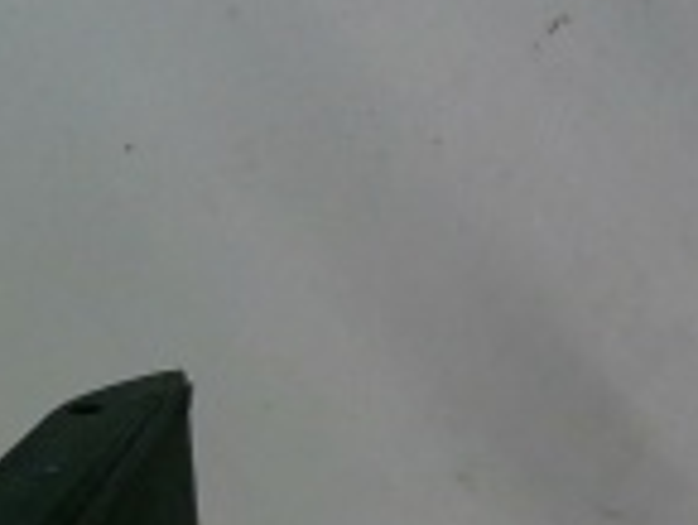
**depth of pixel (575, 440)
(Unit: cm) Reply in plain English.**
That's 18.6 cm.

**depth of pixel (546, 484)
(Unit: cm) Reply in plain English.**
That's 18.6 cm.

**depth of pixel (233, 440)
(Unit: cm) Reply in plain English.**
That's 19.4 cm.

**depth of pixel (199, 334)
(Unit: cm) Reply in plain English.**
That's 19.5 cm.

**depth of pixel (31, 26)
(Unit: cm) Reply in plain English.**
That's 19.9 cm.

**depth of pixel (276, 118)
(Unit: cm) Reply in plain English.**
That's 19.3 cm.

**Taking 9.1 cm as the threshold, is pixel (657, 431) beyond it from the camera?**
Yes

